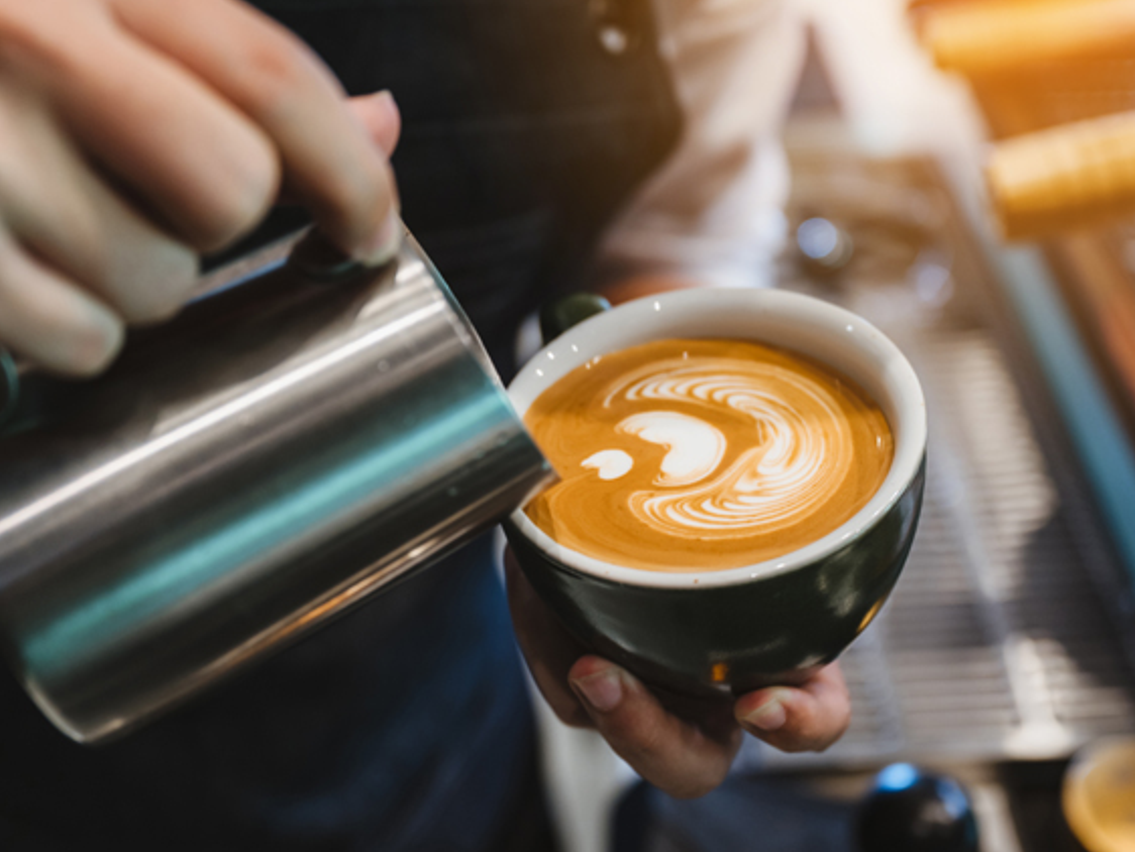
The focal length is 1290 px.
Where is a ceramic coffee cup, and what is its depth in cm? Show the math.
Location: (752, 596)
Opposite edges: (679, 689), (808, 297)
Apparent size = √((808 - 679)² + (689 - 297)²) = 413 px
Actual size ≈ 9.6 cm
Depth = focal length × actual size / apparent size = 1290 × 9.6 / 413 = 30.0 cm
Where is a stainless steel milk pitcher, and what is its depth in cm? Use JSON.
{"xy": [221, 477], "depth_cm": 26.7}
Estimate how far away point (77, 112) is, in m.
0.223
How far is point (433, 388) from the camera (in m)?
0.277
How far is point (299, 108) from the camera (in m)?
0.238
